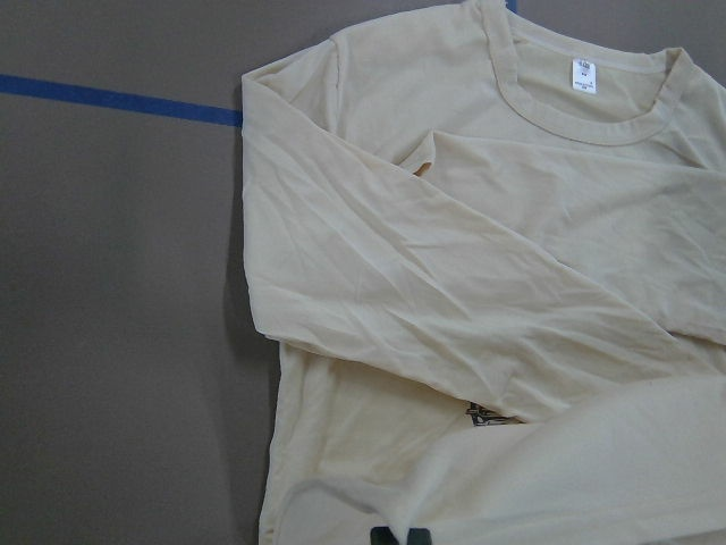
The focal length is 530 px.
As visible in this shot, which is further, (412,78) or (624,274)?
(624,274)

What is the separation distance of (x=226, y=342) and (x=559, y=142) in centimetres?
26.8

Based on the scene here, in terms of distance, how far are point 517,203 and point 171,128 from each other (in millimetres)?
224

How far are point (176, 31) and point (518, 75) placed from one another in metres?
0.230

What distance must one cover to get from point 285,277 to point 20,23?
196mm

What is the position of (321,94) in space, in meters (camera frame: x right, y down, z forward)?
(-0.026, -0.112, 0.328)

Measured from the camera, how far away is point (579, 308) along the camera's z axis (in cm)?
36.0

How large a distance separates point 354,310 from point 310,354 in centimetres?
3.6

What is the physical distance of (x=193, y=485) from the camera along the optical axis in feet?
0.917

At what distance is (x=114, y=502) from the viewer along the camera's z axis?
0.878 feet

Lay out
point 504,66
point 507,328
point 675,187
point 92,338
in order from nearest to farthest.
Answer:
point 92,338
point 507,328
point 504,66
point 675,187

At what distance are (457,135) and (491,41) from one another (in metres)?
0.077

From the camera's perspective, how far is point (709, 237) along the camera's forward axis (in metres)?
0.407

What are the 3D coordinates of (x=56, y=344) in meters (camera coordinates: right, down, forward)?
(-0.157, 0.035, 0.269)

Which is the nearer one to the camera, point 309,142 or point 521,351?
point 309,142

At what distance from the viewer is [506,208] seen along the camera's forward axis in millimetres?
355

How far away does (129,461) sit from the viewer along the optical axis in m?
0.272

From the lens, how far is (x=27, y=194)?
0.900 ft

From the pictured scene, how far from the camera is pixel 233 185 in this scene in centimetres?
30.7

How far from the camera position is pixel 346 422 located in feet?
1.003

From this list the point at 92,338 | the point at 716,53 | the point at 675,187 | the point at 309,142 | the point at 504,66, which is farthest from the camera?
the point at 716,53

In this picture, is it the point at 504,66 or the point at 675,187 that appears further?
the point at 675,187

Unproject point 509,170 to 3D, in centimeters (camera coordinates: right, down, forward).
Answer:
(10.0, -7.1, 35.9)
